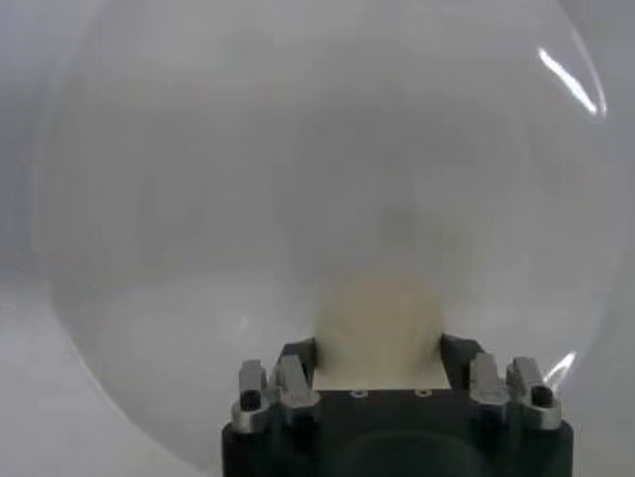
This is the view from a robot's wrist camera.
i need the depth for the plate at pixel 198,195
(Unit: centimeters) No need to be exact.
23 cm
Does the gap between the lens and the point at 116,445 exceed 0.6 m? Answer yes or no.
no
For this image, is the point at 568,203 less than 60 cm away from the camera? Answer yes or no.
yes
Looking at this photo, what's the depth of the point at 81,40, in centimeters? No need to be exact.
23 cm
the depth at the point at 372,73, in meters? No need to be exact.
0.24 m
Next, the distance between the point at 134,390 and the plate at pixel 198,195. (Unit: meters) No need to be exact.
0.11 m
